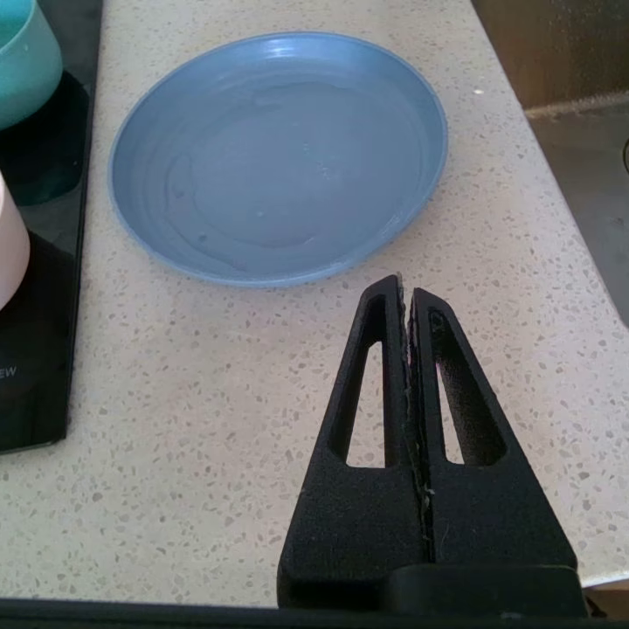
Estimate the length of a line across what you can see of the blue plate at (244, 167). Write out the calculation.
Physical size ≈ 19.7 cm
Edges: (113, 199), (444, 121)
Size in pixels = sqrt((444 - 113)^2 + (199 - 121)^2) = 340 px
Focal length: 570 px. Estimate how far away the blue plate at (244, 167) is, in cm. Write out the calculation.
Depth = focal length * physical size / size in pixels = 570 * 19.7 / 340 = 33.0 cm
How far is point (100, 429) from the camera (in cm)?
28.1
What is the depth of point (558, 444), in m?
0.26
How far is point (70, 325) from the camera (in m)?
0.31
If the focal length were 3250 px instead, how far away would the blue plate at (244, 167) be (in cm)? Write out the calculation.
Depth = focal length * physical size / size in pixels = 3250 * 19.7 / 340 = 188.3 cm
